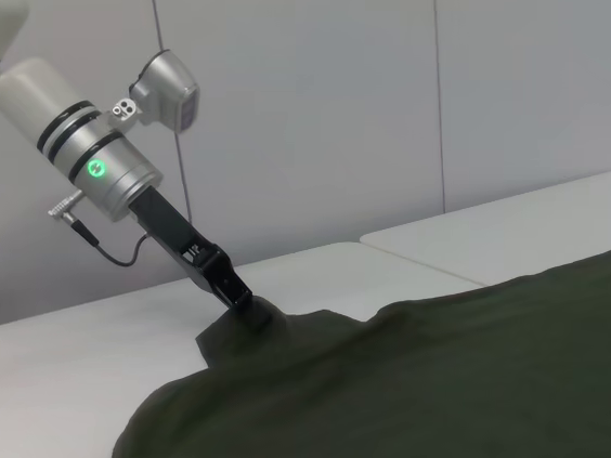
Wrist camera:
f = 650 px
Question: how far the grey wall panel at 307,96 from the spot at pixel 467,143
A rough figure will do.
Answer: ~11 inches

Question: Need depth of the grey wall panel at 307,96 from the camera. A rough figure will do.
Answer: ~36 inches

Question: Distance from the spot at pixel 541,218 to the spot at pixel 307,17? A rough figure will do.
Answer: ~16 inches

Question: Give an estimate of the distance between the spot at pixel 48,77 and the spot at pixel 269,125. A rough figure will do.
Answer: ~15 inches

